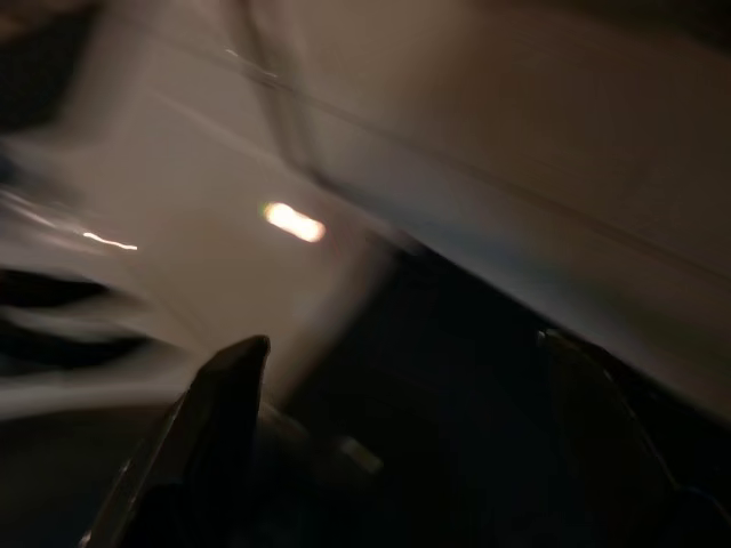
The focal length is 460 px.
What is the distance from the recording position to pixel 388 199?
869 mm

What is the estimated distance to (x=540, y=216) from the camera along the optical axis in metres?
0.803

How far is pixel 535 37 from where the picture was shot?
2.826ft

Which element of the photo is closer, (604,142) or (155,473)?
(155,473)

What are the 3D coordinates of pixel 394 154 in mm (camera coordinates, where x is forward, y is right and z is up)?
(910, 58, 224)

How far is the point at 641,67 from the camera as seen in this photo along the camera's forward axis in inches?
32.19

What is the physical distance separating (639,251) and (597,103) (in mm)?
277

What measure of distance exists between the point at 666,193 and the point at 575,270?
0.213 metres

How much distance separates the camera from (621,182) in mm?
801

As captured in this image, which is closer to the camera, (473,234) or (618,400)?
(618,400)

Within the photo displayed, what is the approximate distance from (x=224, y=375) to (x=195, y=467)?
0.070ft

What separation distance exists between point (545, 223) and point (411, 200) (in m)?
0.238

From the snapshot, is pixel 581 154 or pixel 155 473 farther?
pixel 581 154

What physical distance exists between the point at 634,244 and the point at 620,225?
40 millimetres

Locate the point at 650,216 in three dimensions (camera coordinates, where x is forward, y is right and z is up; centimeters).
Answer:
(79.3, 49.3, 8.9)

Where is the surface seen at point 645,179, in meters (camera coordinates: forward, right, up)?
(0.799, 0.489, 0.154)

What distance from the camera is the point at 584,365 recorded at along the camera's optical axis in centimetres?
9.5

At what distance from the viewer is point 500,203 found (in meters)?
0.813

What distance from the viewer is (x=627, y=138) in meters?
0.810

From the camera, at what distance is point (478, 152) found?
2.791ft

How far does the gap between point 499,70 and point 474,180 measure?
0.234 meters
